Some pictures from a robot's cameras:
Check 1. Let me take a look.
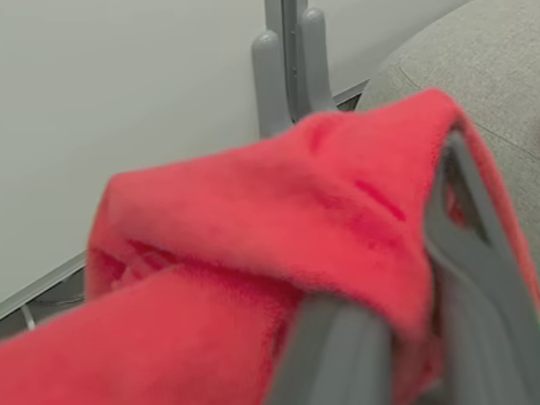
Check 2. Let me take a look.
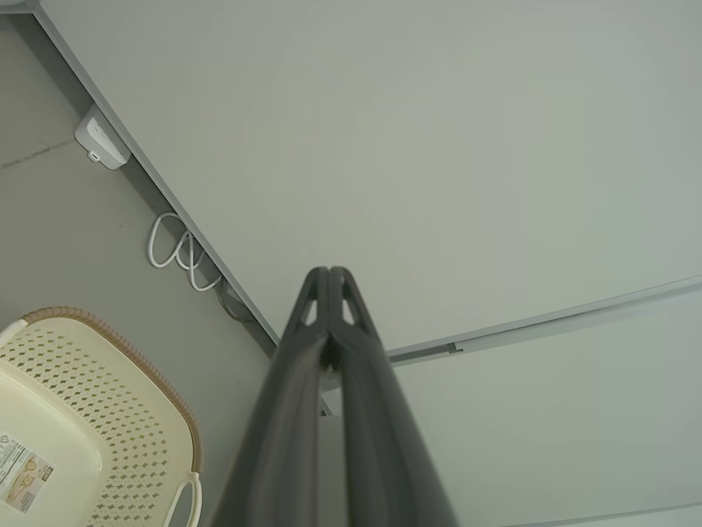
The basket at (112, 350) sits 16.0 inches from the camera.
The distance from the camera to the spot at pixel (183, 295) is 29.3 inches.
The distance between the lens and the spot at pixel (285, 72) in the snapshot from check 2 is 21.7 inches.
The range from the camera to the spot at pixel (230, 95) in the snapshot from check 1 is 31.6 inches.
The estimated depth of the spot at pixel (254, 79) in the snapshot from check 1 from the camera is 32.1 inches.
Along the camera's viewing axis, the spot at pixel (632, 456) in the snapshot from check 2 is 45.5 inches out.
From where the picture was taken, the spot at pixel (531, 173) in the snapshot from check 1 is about 18.0 inches away.
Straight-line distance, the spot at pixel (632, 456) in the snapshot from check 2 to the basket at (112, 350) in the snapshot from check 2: 59.0 inches.
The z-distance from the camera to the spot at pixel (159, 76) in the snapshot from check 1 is 28.4 inches.
